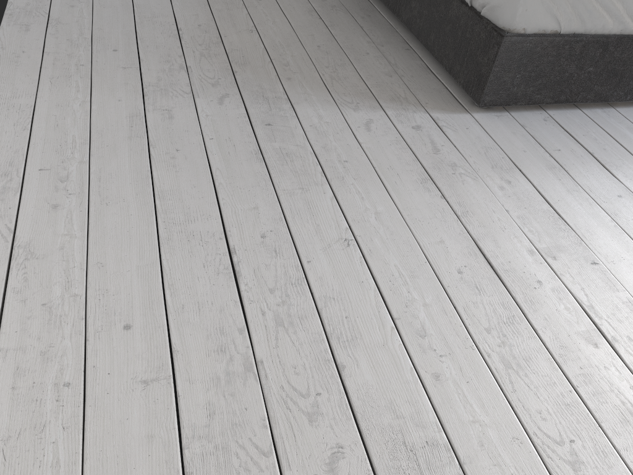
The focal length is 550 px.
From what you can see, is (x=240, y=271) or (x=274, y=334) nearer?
(x=274, y=334)

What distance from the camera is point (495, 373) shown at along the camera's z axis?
1248mm

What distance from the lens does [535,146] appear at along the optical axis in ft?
6.62

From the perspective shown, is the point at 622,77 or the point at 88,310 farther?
the point at 622,77

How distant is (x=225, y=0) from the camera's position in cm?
268

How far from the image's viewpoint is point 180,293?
131 centimetres

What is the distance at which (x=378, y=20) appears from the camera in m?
2.74

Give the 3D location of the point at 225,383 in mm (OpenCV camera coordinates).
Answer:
(-189, 310, 1146)

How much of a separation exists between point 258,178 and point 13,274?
2.32 ft

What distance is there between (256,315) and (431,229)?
606 millimetres

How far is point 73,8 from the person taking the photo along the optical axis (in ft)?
7.90

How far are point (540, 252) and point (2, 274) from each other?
141cm

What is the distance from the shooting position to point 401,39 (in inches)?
102

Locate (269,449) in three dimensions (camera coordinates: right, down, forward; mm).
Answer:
(-90, 410, 1053)

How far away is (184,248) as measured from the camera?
55.8 inches

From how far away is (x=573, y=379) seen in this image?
126 cm

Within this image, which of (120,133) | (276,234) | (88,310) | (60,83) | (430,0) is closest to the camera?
(88,310)

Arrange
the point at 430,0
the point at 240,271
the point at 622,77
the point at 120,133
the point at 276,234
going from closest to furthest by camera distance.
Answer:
the point at 240,271, the point at 276,234, the point at 120,133, the point at 622,77, the point at 430,0

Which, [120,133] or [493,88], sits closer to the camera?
[120,133]

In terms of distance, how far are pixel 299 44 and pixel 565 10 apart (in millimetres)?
1068

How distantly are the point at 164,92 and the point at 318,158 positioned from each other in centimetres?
64

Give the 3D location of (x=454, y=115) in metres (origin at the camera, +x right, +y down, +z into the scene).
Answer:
(0.53, -0.46, 2.11)

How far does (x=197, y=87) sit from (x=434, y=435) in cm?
149
